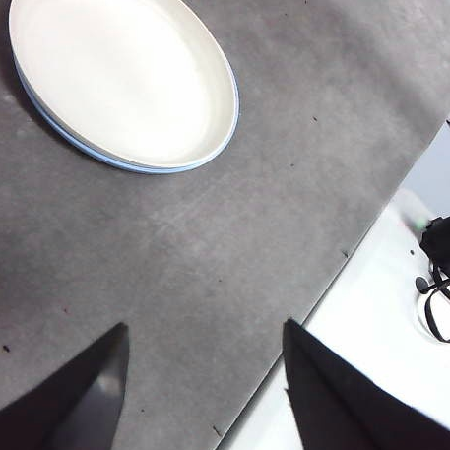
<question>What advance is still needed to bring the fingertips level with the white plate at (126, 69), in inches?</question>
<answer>12.9 inches</answer>
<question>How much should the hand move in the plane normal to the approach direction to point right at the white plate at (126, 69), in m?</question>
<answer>0.075 metres left, then 0.063 metres up</answer>
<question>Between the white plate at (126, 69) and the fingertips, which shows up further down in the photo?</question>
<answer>the fingertips</answer>
